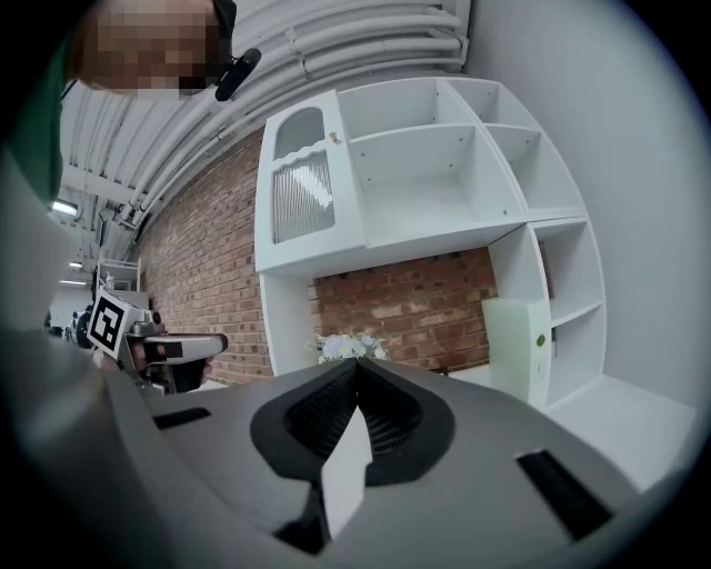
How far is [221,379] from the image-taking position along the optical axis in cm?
81.7

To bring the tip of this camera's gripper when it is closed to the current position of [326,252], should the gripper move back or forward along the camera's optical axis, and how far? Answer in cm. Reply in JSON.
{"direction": "forward", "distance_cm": 26.2}

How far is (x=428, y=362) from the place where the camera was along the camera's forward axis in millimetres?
601

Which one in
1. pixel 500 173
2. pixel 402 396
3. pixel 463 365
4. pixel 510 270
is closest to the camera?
pixel 402 396

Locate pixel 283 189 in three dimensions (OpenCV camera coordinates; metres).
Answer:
(-0.211, -0.254, 0.423)

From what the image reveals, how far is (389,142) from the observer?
0.42 metres

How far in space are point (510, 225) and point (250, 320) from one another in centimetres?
110.9

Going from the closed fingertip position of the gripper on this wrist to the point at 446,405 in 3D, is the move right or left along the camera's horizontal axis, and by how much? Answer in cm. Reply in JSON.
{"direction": "right", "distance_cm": 3.9}

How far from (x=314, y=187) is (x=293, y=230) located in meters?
0.13

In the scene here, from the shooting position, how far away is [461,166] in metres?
0.49

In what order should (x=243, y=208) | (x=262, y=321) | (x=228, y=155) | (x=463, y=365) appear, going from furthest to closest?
(x=228, y=155)
(x=243, y=208)
(x=262, y=321)
(x=463, y=365)

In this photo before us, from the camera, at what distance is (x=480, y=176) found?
41.3cm

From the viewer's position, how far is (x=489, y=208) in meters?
0.42

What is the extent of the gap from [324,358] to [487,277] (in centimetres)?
66.8

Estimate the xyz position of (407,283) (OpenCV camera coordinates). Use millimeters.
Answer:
(194, 21, 645)

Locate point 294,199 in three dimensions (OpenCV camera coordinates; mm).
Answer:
(-169, -212, 410)

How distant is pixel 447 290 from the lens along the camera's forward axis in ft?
2.01

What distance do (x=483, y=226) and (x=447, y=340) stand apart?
1.517 feet

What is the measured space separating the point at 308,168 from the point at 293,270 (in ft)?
0.96

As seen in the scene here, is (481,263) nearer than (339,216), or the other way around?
(339,216)

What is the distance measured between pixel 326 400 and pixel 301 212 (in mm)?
423

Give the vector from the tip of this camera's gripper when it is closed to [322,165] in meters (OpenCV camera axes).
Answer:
(-0.089, -0.362, 0.294)

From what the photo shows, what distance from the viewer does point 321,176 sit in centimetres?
39.8

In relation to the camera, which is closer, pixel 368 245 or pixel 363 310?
pixel 368 245

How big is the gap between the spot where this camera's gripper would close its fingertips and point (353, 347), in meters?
0.31

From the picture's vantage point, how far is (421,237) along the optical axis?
344 millimetres

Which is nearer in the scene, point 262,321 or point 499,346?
point 499,346
